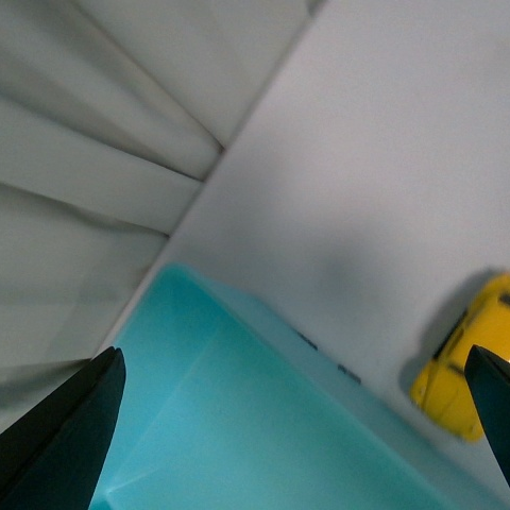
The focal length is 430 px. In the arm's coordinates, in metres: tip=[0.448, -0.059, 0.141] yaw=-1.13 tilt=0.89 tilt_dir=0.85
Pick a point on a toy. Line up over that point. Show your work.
Toy: at (506, 324)
Going straight down, the gripper lands at: (397, 370)
Offset right in the image ≈ 0.065 m
Offset up in the image ≈ 0.025 m
Image right, in the arm's axes = (cos(yaw), sin(yaw)) = (cos(-1.13), sin(-1.13)) = (0.427, -0.904)
Image up, in the arm's axes = (-sin(yaw), cos(yaw)) = (0.904, 0.427)
Move = offset right × image right + offset up × image up = 0.065 × (0.427, -0.904) + 0.025 × (0.904, 0.427) = (0.050, -0.048) m
New position = tip + move = (0.448, -0.059) + (0.050, -0.048) = (0.498, -0.107) m
Distance to move = √(0.050² + (-0.048)²) = 0.069 m
Lined up already (within 0.02 m)? 0.069 ≥ 0.02, so no
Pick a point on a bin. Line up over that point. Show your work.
Bin: at (251, 425)
Going straight down, the gripper lands at: (397, 370)
Offset right in the image ≈ -0.109 m
Offset up in the image ≈ -0.041 m
Image right, in the arm's axes = (cos(yaw), sin(yaw)) = (cos(-1.13), sin(-1.13)) = (0.427, -0.904)
Image up, in the arm's axes = (-sin(yaw), cos(yaw)) = (0.904, 0.427)
Move = offset right × image right + offset up × image up = -0.109 × (0.427, -0.904) + (-0.041) × (0.904, 0.427) = (-0.084, 0.081) m
New position = tip + move = (0.448, -0.059) + (-0.084, 0.081) = (0.364, 0.022) m
Distance to move = √((-0.084)² + 0.081²) = 0.117 m
Lined up already (within 0.02 m)? 0.117 ≥ 0.02, so no
